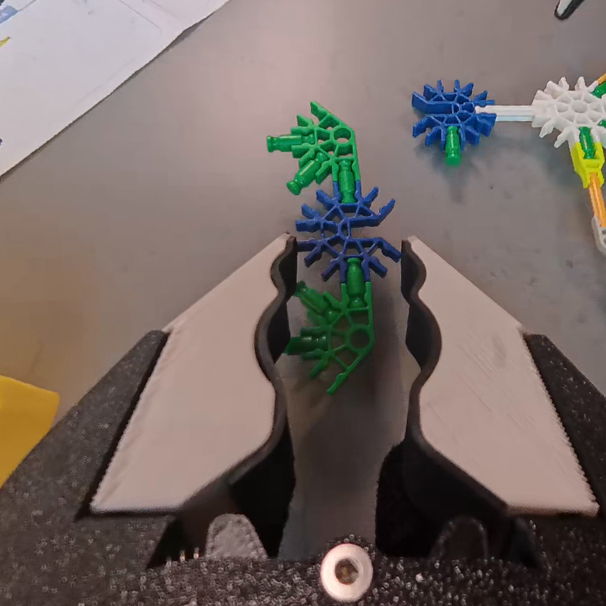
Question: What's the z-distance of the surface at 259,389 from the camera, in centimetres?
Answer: 8.3

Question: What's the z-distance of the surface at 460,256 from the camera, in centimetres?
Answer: 17.2

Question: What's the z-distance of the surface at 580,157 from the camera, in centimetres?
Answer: 16.3

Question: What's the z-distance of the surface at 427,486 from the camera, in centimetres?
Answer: 7.2

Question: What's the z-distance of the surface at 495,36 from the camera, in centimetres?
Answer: 20.3

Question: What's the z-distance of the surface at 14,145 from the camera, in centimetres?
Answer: 19.8

